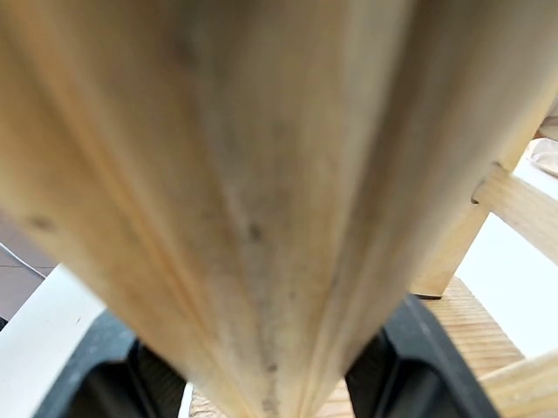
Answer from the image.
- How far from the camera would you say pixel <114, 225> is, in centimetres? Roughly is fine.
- 5 cm
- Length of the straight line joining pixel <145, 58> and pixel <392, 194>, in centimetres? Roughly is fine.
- 5 cm
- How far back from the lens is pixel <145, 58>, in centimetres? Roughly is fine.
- 4 cm
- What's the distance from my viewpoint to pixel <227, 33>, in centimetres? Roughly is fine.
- 4 cm
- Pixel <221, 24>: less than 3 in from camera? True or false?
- true
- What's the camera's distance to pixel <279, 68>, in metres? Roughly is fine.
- 0.04 m
